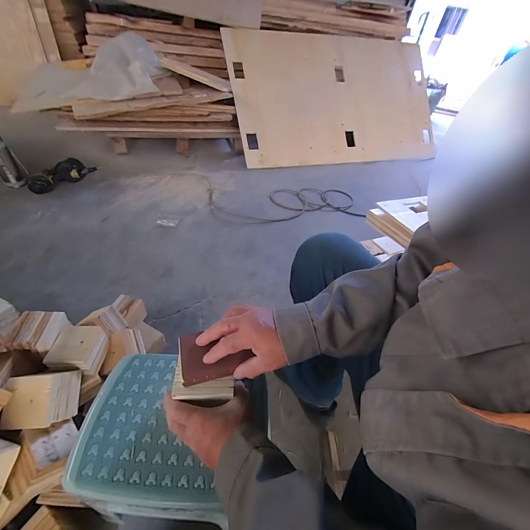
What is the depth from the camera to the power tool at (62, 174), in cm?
144.4
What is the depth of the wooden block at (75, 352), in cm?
60.5
